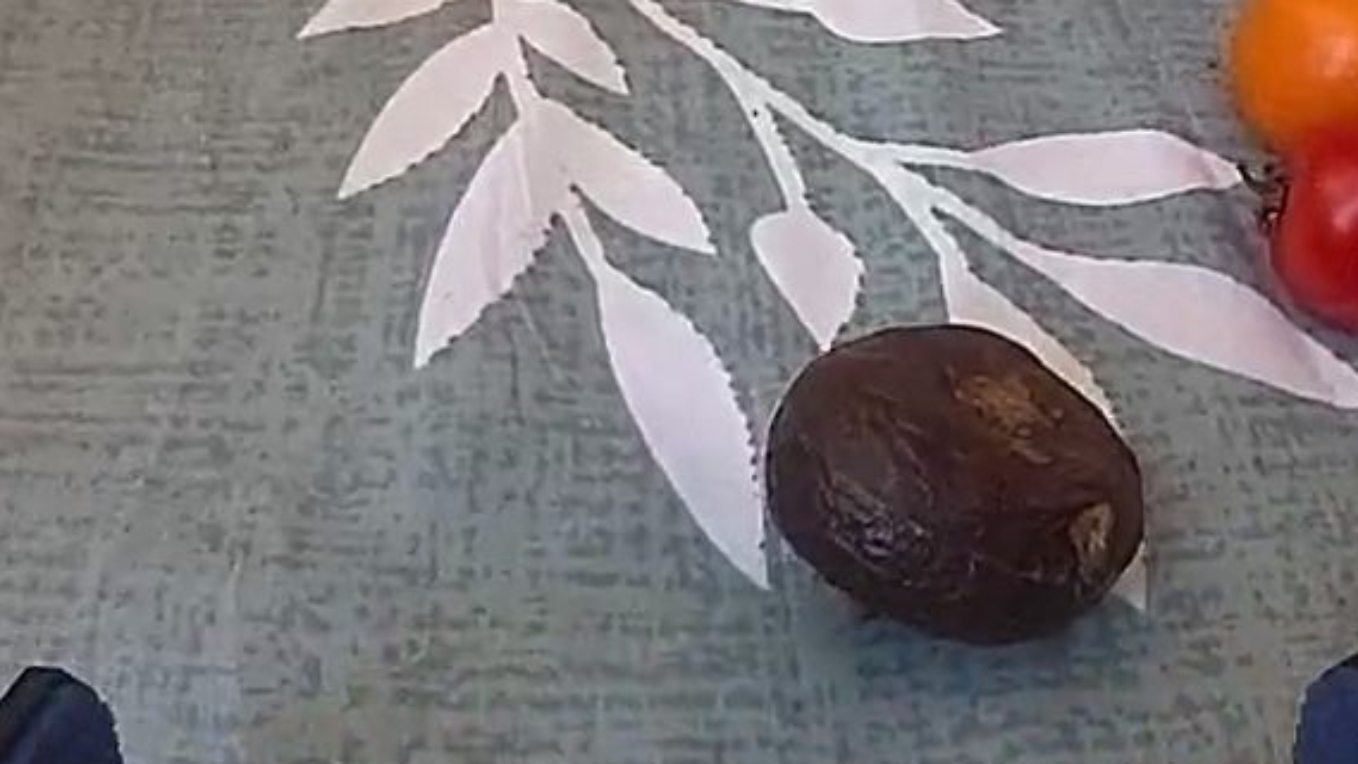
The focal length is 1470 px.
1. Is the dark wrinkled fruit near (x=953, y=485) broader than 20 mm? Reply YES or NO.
YES
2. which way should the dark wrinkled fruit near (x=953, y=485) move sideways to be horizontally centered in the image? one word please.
left
